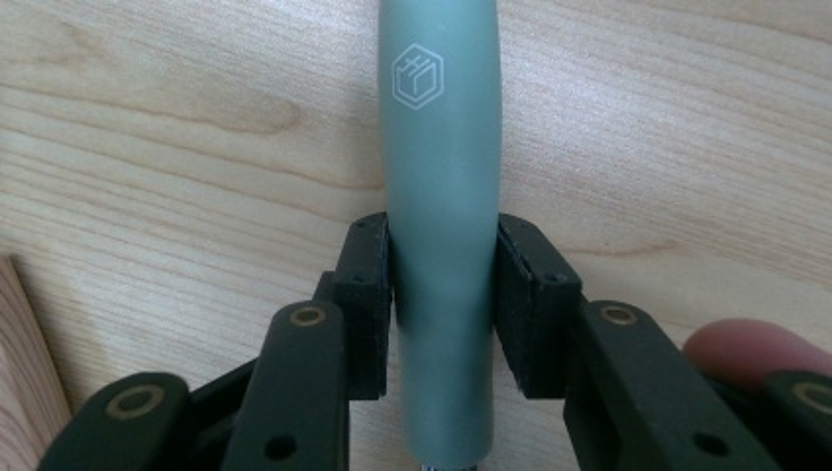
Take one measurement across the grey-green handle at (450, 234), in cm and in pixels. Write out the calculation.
Real span ≈ 2.0 cm
Opposite edges: (391, 234), (495, 234)
Span in pixels = 495 − 391 = 104 px
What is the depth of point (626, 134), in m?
0.102
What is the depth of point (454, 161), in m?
0.074
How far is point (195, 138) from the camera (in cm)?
10.1
